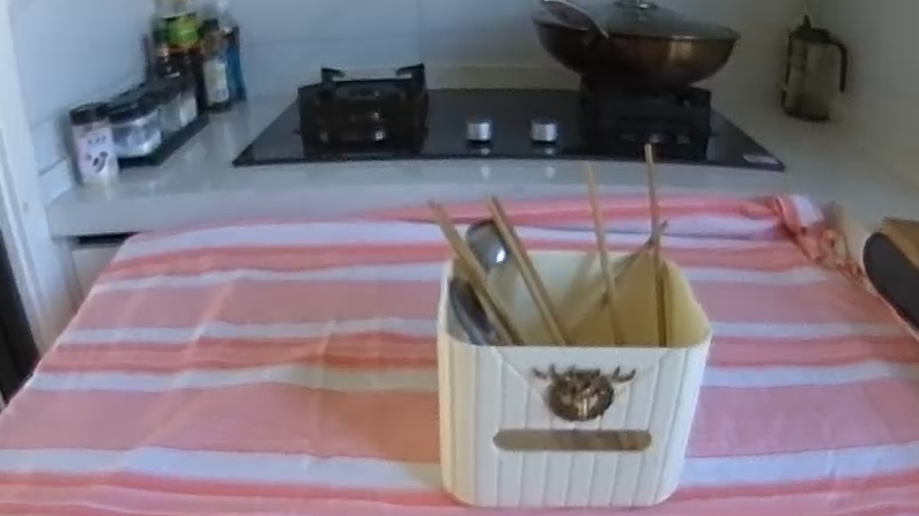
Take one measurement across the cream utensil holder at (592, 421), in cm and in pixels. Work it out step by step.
True size ~ 15.5 cm
Edge pixels: (438, 380), (702, 380)
Size in pixels = 702 - 438 = 264 px
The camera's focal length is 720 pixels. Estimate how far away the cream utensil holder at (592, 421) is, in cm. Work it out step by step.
Distance = focal length * true size / size in pixels = 720 * 15.5 / 264 = 42.3 cm
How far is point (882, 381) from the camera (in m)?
0.517
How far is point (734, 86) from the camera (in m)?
1.217
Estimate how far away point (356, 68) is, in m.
1.290
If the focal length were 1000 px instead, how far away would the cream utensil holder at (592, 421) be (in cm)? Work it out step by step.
Distance = focal length * true size / size in pixels = 1000 * 15.5 / 264 = 58.7 cm
